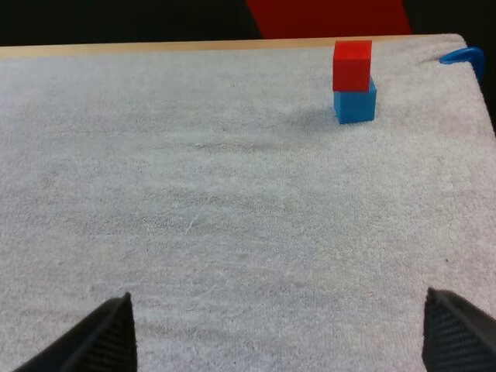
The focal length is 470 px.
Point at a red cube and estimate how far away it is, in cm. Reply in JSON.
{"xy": [352, 54], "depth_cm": 48.7}
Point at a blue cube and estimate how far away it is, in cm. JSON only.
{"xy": [353, 106], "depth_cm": 52.0}
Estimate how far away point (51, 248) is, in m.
0.44
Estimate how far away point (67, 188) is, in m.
0.50
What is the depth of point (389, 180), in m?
0.46
